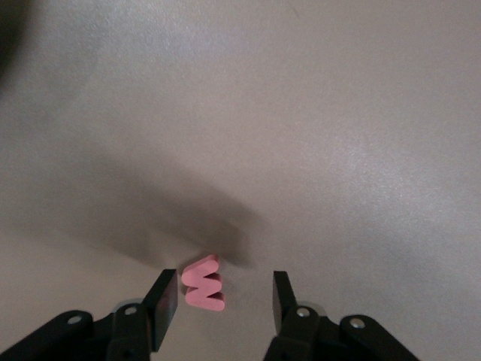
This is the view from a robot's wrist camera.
Along the tool axis, the red lowercase letter at 204,285 sits beyond the tool tip by 1.6 cm.
The side-to-side move that centers the gripper on the red lowercase letter at 204,285 is 1.3 cm to the left.
